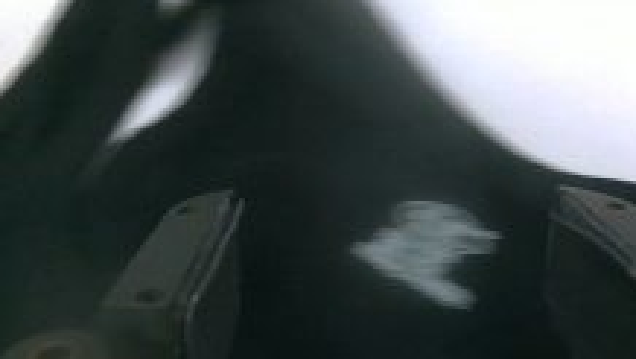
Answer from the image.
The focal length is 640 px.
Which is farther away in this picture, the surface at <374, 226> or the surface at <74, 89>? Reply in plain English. I think the surface at <74, 89>.
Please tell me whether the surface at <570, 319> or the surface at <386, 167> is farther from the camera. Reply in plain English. The surface at <386, 167> is more distant.
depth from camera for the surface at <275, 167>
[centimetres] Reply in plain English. Depth: 16.5 cm.
